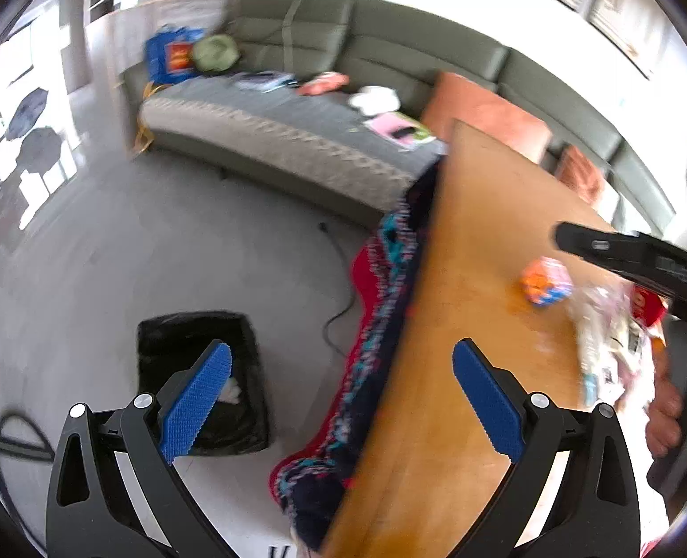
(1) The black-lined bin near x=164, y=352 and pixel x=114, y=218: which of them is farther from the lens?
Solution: pixel x=114, y=218
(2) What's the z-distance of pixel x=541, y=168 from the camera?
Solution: ~49.6 cm
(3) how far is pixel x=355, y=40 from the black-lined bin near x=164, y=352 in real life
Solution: ~154.3 cm
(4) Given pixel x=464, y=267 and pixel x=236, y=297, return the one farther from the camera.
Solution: pixel x=236, y=297
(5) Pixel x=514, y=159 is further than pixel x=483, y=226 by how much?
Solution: ~16.6 cm
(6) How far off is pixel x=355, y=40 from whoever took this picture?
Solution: ~97.1 cm
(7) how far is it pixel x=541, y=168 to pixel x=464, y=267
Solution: ~50.1 cm
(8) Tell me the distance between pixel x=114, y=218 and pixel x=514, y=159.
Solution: ~159.4 cm
